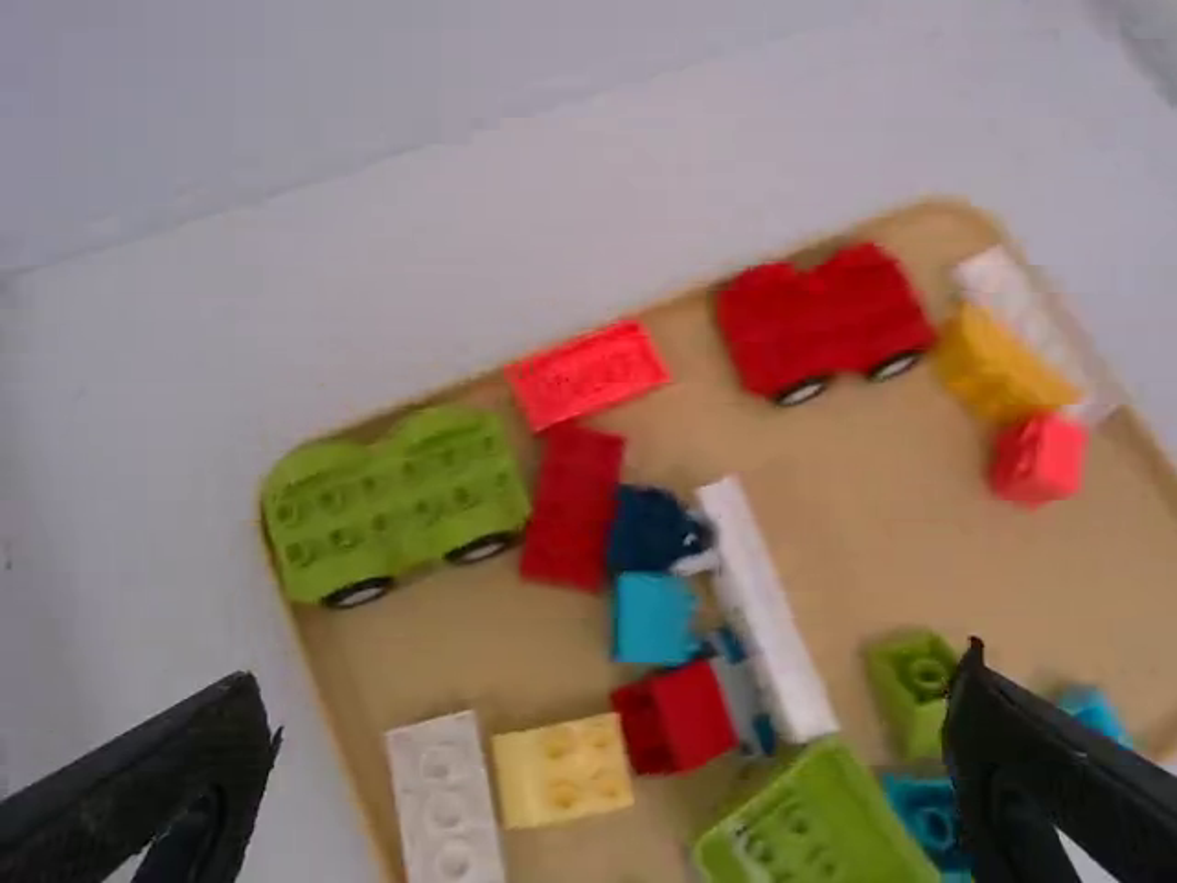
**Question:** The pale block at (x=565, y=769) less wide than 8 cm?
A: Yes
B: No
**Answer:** A

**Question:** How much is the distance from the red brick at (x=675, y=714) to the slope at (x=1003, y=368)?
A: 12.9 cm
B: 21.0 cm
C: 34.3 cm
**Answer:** B

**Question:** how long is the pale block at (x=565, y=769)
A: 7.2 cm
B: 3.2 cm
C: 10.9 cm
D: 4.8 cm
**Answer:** D

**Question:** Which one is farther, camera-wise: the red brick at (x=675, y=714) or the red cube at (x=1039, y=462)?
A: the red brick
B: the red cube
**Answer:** B

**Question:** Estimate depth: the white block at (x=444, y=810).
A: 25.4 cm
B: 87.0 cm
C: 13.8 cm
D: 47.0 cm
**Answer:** A

